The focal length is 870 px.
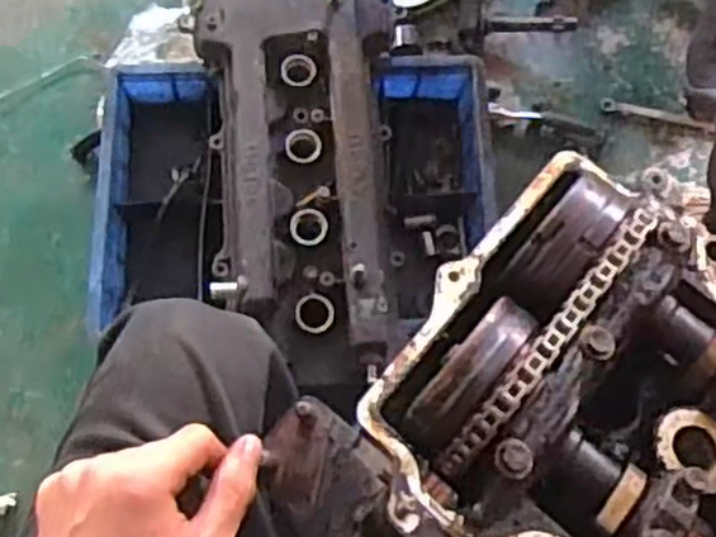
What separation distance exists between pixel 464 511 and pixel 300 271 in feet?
1.480

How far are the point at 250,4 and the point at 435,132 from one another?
291 mm

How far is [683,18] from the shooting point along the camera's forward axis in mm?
1111

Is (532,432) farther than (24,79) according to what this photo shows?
No

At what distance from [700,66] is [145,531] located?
37.61 inches

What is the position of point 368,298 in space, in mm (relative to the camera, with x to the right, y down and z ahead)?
(8, 25, 822)

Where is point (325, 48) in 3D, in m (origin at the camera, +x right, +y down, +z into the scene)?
(-0.036, -0.234, 0.899)

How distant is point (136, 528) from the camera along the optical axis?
37.1 centimetres

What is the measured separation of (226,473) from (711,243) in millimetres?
300

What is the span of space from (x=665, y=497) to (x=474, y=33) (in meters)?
0.783

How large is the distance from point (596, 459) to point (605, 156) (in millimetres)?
680

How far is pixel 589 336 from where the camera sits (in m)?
0.440

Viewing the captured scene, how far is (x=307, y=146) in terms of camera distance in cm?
87.8

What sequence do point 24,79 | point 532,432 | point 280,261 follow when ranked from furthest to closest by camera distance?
1. point 24,79
2. point 280,261
3. point 532,432

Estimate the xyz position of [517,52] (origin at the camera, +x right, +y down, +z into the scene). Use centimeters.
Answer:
(20.1, -27.7, 109.7)

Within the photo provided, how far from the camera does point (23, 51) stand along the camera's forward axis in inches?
42.79

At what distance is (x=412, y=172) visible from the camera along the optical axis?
1.032 metres

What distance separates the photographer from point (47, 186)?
1011 millimetres

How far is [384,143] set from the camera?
3.057 feet

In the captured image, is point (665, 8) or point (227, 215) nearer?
point (227, 215)

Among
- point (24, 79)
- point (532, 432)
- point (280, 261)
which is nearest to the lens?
point (532, 432)

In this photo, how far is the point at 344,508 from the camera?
506 millimetres
